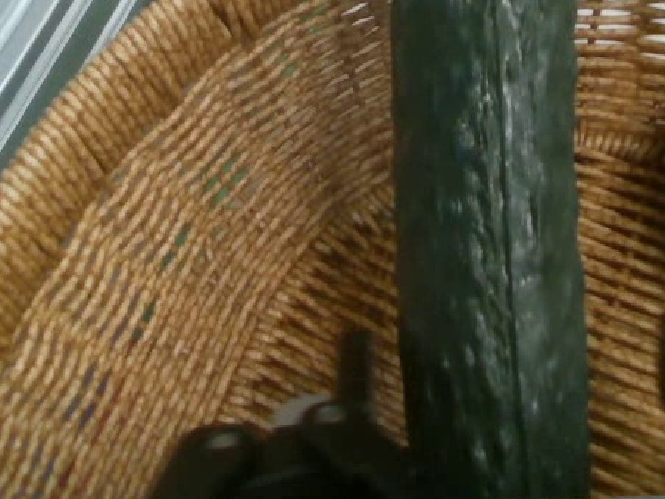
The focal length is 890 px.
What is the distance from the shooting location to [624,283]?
23.5 cm

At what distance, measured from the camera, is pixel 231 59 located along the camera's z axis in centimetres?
22.9

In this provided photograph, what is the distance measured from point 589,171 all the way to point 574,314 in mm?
88

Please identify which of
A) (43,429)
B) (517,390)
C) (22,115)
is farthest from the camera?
(22,115)

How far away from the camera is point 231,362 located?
0.790 ft

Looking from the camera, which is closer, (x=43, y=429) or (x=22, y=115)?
(x=43, y=429)

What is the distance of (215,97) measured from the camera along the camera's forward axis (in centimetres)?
23.2

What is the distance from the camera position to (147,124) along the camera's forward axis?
0.740ft

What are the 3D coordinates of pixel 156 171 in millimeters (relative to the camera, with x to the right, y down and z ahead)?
(-45, -20, 231)

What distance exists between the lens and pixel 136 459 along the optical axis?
226 millimetres

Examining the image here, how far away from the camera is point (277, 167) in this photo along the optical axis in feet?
0.81

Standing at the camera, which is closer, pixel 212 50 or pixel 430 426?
pixel 430 426

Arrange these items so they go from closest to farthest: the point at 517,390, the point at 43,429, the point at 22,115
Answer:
the point at 517,390 < the point at 43,429 < the point at 22,115

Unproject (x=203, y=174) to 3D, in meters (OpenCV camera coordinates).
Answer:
(-0.034, -0.020, 0.237)

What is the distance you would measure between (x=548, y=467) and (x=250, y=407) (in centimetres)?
9.8

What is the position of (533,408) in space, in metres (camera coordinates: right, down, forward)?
(0.037, 0.029, 0.164)

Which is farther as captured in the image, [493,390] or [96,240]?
[96,240]

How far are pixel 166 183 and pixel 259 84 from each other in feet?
0.12

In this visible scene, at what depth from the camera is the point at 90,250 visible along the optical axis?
22.3cm

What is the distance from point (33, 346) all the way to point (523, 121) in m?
0.13

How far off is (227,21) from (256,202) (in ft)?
0.17

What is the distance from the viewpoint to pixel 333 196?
25.3cm

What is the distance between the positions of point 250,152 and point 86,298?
0.06 meters
